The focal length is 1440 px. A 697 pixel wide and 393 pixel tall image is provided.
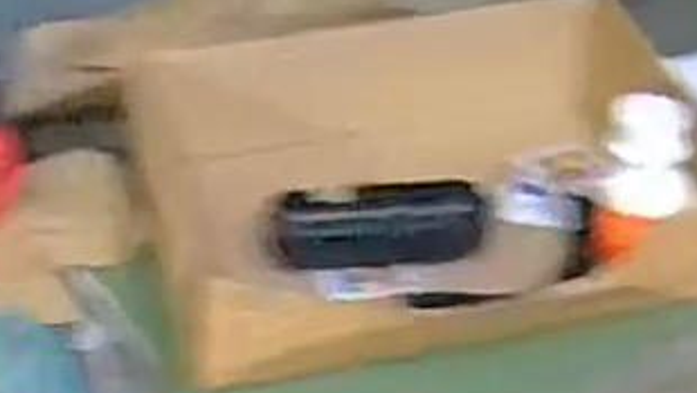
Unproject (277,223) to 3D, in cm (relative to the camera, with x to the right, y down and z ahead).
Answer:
(-3.6, 1.4, 73.9)

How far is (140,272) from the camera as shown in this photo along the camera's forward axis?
735 millimetres

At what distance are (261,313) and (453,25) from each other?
0.26 meters

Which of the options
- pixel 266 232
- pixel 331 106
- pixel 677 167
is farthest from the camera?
pixel 331 106

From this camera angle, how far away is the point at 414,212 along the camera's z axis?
2.400ft

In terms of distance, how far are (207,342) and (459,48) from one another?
0.27m

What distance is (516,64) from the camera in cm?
81.9

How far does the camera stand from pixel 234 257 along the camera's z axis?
744 millimetres

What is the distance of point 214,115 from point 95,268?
118 mm

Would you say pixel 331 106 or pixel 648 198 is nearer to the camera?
pixel 648 198

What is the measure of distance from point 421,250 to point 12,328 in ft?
0.67

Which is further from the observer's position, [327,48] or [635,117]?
[327,48]

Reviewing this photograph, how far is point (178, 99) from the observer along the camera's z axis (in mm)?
800

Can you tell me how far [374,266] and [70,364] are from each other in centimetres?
15.8

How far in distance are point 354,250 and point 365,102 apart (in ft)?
0.38

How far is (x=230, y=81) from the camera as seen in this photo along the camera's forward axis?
0.81 m

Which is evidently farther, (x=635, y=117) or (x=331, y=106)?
(x=331, y=106)

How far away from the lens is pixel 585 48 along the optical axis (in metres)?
0.82

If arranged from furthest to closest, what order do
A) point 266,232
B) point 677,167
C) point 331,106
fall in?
point 331,106
point 266,232
point 677,167

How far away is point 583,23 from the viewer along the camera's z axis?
816mm

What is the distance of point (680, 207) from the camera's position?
26.32 inches

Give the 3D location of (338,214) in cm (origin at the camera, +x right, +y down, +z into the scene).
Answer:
(-0.5, 0.9, 73.9)

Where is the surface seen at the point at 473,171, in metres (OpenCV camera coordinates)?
(0.069, -0.014, 0.795)
